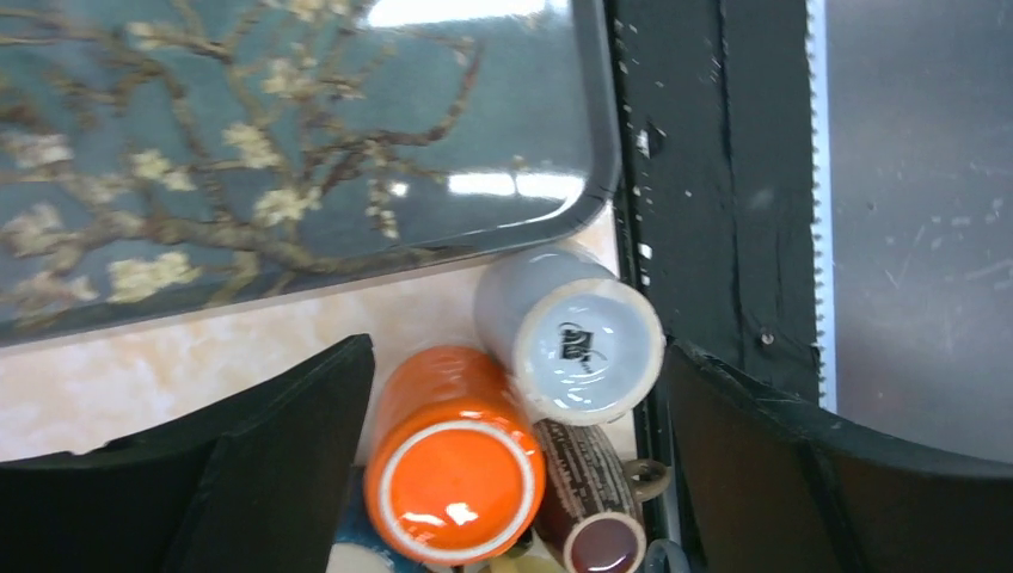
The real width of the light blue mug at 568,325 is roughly 6.1 cm.
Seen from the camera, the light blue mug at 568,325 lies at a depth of 22.5 cm.
